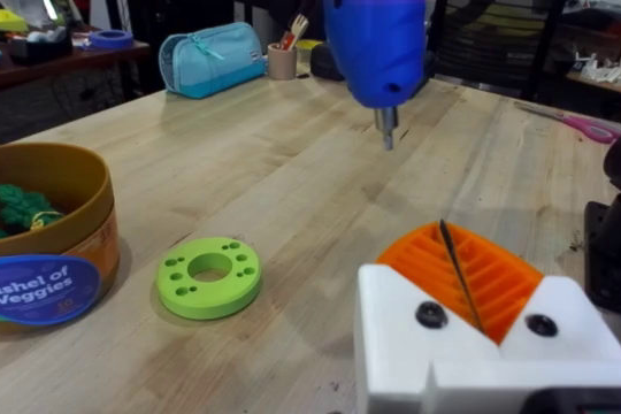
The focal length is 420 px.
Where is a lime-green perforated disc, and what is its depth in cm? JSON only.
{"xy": [208, 276], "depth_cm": 37.2}
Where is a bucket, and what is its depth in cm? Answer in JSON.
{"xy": [44, 235], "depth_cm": 28.0}
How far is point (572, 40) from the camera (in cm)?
193.2
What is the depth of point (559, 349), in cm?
10.5
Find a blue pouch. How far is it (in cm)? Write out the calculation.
Pixel: (209, 58)
Opposite edges: (205, 29), (218, 92)
Apparent size = √((218 - 205)² + (92 - 29)²) = 64 px
Physical size ≈ 11.0 cm
Distance = focal length × physical size / apparent size = 420 × 11.0 / 64 = 72.2 cm
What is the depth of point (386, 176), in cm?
55.0
